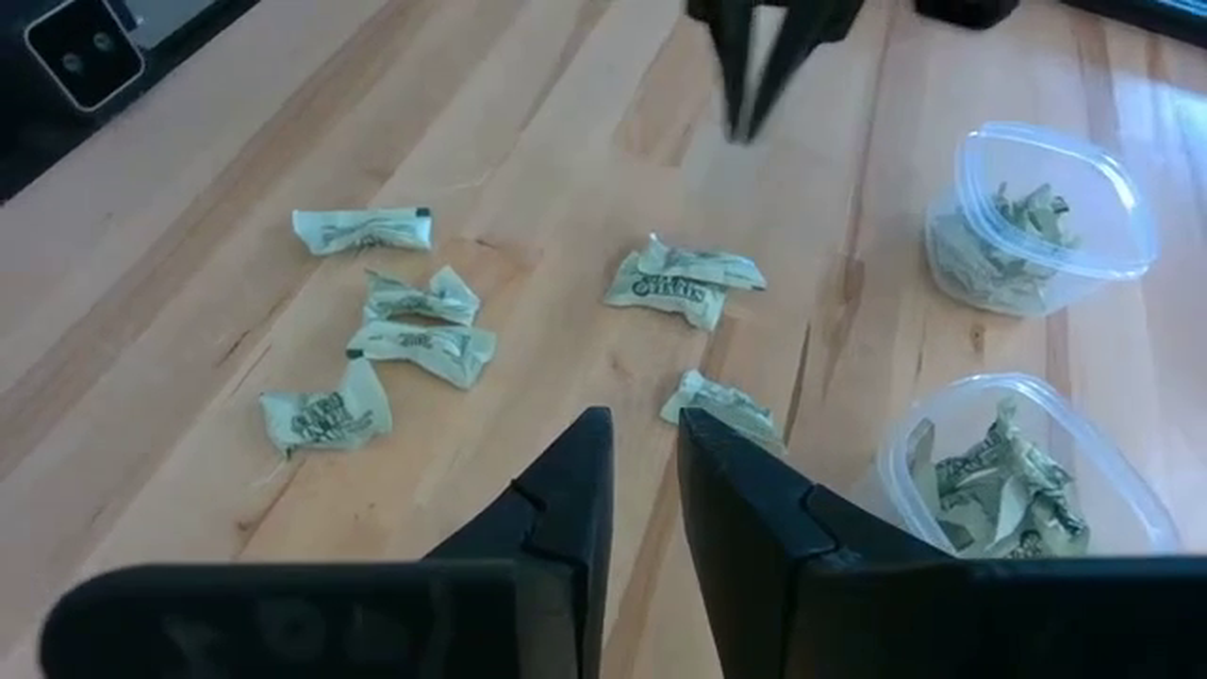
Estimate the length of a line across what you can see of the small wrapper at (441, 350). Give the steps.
True size: about 5.2 cm
Opposite edges: (360, 328), (487, 363)
Size in the image = sqrt((487 - 360)^2 + (363 - 328)^2) = 132 px
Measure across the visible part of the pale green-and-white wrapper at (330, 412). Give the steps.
True size: about 4.6 cm
Opposite edges: (270, 435), (385, 392)
Size in the image = sqrt((385 - 270)^2 + (435 - 392)^2) = 123 px
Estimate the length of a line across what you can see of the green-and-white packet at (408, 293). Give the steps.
True size: about 4.5 cm
Opposite edges: (369, 292), (476, 296)
Size in the image = sqrt((476 - 369)^2 + (296 - 292)^2) = 107 px
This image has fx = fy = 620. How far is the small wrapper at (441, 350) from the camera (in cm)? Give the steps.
Distance from the camera = focal length * true size / size in the image = 620 * 5.2 / 132 = 24.4 cm
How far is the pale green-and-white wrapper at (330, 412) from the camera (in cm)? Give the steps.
Distance from the camera = focal length * true size / size in the image = 620 * 4.6 / 123 = 23.2 cm
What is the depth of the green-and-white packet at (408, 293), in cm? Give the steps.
Distance from the camera = focal length * true size / size in the image = 620 * 4.5 / 107 = 26.1 cm
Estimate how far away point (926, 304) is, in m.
0.31
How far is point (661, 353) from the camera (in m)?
0.28
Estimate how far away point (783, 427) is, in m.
0.27
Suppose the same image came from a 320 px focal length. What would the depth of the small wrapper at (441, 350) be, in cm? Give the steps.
Distance from the camera = focal length * true size / size in the image = 320 * 5.2 / 132 = 12.6 cm
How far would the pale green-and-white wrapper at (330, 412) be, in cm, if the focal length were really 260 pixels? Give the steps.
Distance from the camera = focal length * true size / size in the image = 260 * 4.6 / 123 = 9.7 cm
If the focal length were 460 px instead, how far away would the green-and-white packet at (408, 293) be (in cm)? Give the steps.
Distance from the camera = focal length * true size / size in the image = 460 * 4.5 / 107 = 19.3 cm
